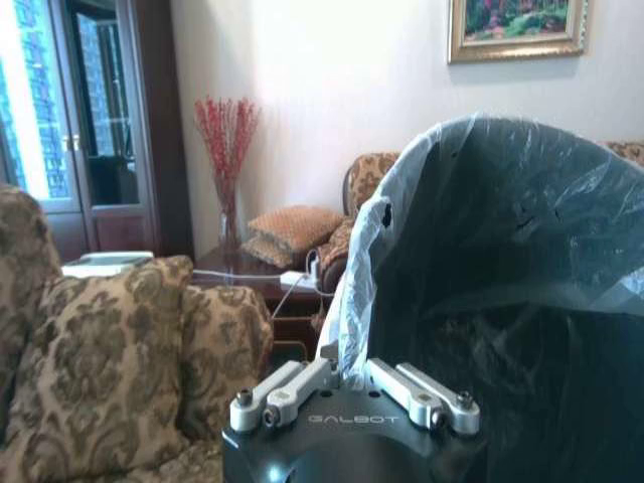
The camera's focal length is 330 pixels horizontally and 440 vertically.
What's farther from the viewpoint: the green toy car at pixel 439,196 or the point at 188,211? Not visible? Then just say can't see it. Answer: can't see it
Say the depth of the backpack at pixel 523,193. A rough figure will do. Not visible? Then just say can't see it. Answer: can't see it
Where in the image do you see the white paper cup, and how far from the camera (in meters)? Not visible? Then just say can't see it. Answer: can't see it
Depth of the point at 479,78 from the viewer? A rough figure will do. Answer: 2.0m
The point at 393,28 — depth? A rough figure will do. Answer: 2.0m
